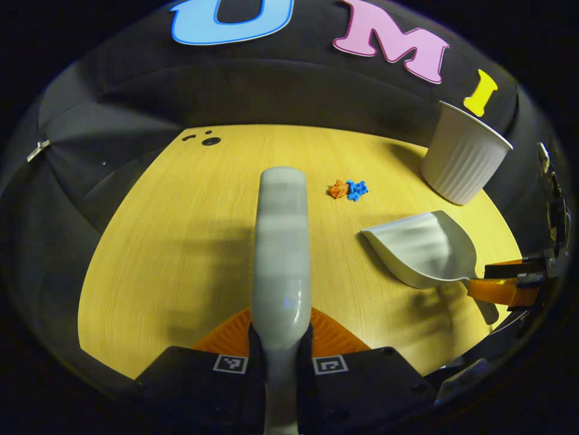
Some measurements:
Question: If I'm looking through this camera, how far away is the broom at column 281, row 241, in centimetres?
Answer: Roughly 11.9 centimetres from the viewpoint.

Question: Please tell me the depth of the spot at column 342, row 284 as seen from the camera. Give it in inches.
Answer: Somewhere near 9.3 inches.

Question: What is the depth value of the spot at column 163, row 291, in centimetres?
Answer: Close to 20.4 centimetres.

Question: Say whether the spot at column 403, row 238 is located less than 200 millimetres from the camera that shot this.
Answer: No.

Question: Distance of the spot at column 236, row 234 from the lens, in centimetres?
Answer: Around 27.4 centimetres.

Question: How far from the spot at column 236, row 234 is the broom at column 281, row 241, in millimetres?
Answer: 171 millimetres

